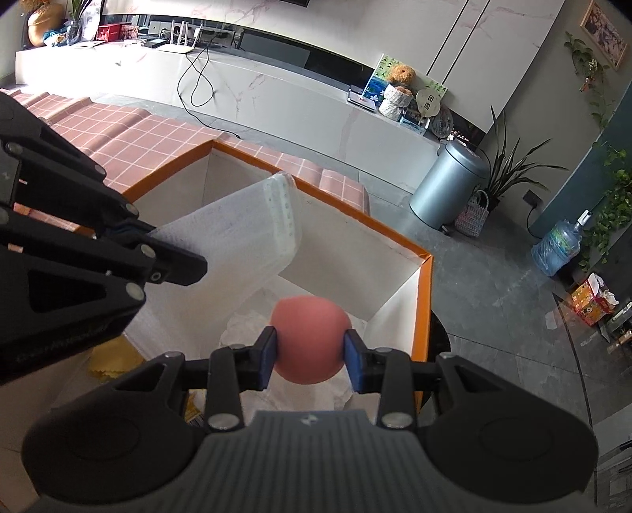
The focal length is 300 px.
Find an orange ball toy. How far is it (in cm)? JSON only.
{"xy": [310, 324], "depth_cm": 12.2}
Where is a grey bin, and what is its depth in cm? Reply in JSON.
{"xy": [444, 191], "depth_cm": 122.8}
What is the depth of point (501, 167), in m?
1.427
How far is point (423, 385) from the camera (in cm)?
8.4
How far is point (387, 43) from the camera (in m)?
1.152
